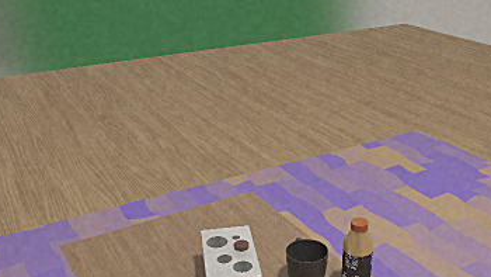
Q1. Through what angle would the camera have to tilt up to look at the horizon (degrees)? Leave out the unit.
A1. 22

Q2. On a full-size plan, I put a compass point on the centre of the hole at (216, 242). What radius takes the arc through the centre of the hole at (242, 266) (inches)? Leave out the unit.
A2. 4

